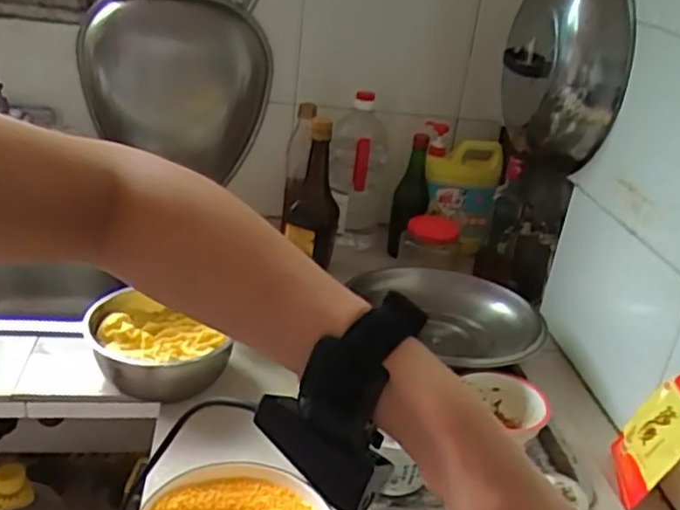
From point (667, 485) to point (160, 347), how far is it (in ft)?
2.05

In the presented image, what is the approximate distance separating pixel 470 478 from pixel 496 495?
0.038 feet

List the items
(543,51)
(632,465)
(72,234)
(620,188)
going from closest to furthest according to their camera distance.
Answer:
1. (72,234)
2. (632,465)
3. (620,188)
4. (543,51)

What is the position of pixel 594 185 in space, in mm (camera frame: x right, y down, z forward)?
(390, -107, 1033)

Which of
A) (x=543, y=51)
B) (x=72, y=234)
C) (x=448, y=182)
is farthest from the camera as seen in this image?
(x=448, y=182)

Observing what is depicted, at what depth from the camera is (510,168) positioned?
1130 mm

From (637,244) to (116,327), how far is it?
0.70m

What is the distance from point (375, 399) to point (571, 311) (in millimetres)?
849

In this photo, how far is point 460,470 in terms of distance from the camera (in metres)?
0.27

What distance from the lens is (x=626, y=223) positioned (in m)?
0.90

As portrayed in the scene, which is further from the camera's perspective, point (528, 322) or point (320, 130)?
point (320, 130)

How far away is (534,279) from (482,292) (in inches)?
5.84

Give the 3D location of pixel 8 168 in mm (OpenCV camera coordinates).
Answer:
(-143, -37, 293)

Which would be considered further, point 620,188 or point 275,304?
point 620,188

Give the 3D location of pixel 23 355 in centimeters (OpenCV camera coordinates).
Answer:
(-44.6, 14.2, 95.3)

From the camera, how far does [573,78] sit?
1035 millimetres

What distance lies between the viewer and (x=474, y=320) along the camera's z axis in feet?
3.48

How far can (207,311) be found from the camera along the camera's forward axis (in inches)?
13.17

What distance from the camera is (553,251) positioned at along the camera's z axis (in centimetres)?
113.6

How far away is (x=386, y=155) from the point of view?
1295 millimetres

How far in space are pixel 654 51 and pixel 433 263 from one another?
1.539ft

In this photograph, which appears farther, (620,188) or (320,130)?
(320,130)

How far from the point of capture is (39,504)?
1234 mm
